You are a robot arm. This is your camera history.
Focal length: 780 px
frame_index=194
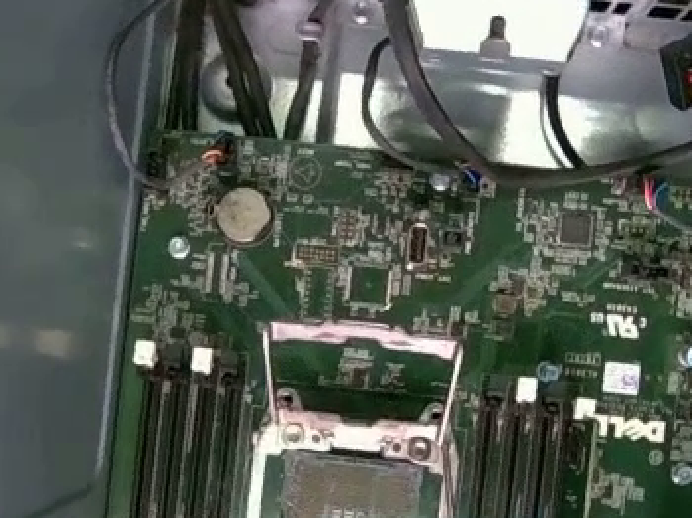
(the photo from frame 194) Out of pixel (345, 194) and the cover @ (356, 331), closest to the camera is the cover @ (356, 331).
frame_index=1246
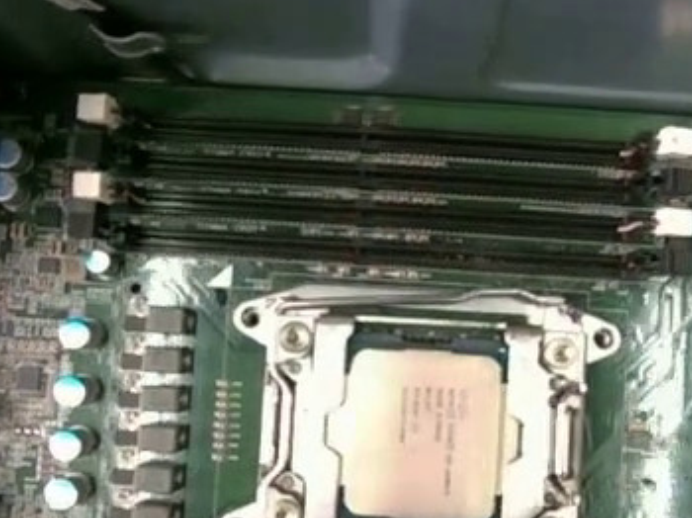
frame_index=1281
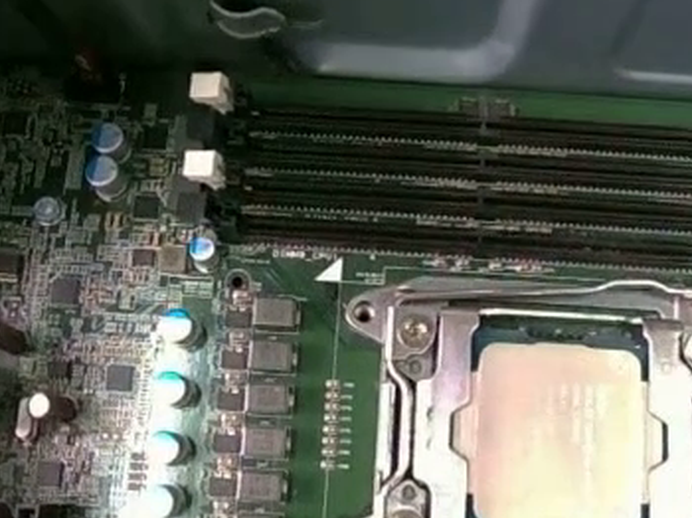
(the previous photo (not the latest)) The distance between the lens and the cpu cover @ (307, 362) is 20 centimeters.
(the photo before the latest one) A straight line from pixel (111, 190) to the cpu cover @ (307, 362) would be 7 centimeters long.
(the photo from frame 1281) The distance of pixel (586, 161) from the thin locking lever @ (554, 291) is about 4 centimeters.
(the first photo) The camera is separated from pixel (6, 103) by 20 centimeters.
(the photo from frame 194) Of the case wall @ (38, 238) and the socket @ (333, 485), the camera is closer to the case wall.
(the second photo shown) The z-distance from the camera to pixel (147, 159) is 21 centimeters.
